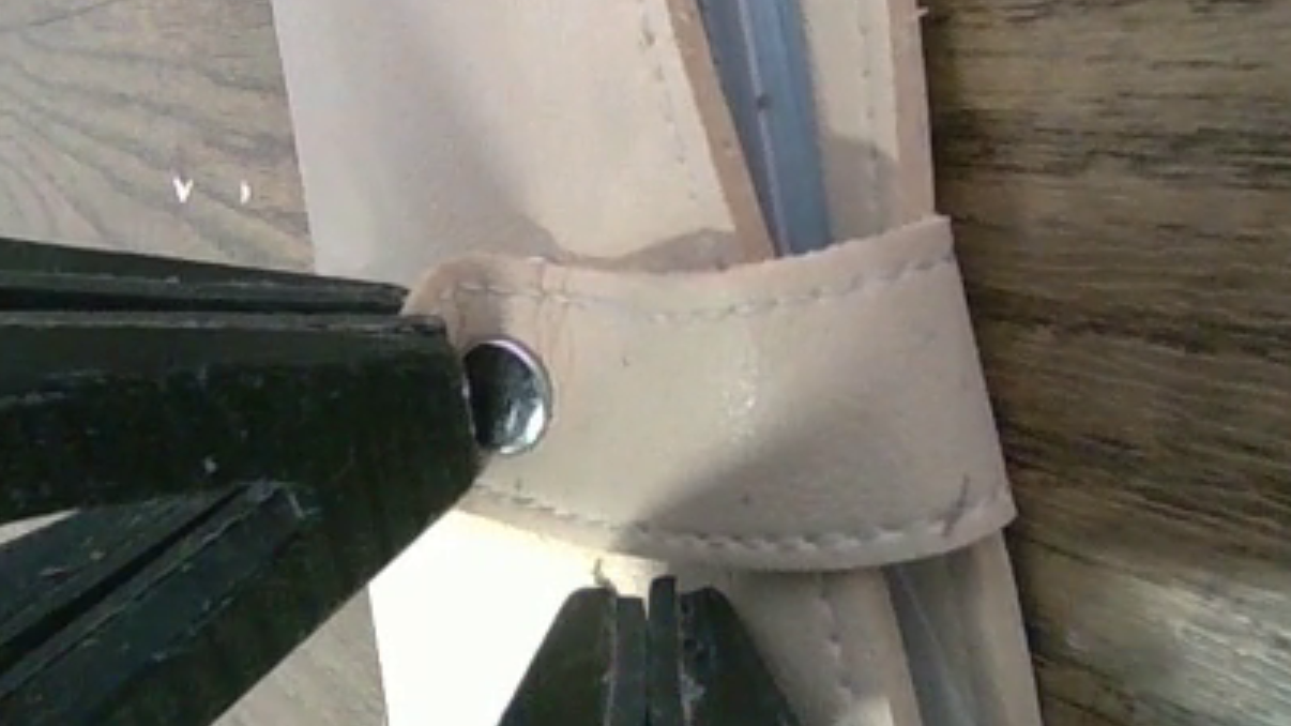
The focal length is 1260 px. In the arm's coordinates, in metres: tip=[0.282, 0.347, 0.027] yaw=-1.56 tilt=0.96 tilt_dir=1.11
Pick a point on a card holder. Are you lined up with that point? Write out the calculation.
Card holder: at (772, 428)
Going straight down, the gripper lands at: (808, 612)
Error right in the image ≈ 0.012 m (as if seen from straight overhead; perspective puts the point's pixel left of the landing spot)
Error up in the image ≈ 0.020 m
Image right, in the arm's axes = (cos(yaw), sin(yaw)) = (cos(-1.56), sin(-1.56)) = (0.011, -1.000)
Image up, in the arm's axes = (-sin(yaw), cos(yaw)) = (1.000, 0.011)
Move = error right × image right + error up × image up = 0.012 × (0.011, -1.000) + 0.020 × (1.000, 0.011) = (0.020, -0.012) m
Target = tip + move = (0.282, 0.347) + (0.020, -0.012) = (0.302, 0.335) m
Distance to move = √(0.020² + (-0.012)²) = 0.023 m
Lined up (within 0.02 m)? 0.023 ≥ 0.02, so no
